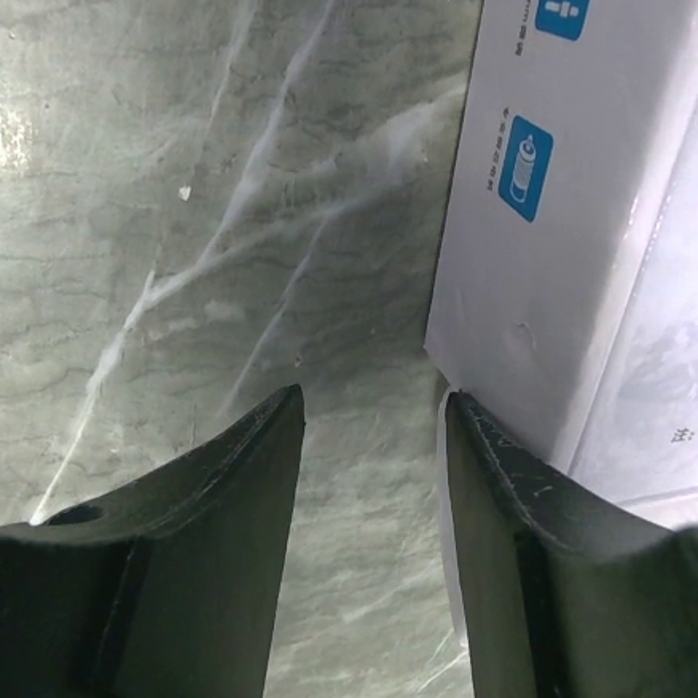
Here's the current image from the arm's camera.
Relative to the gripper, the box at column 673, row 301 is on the right.
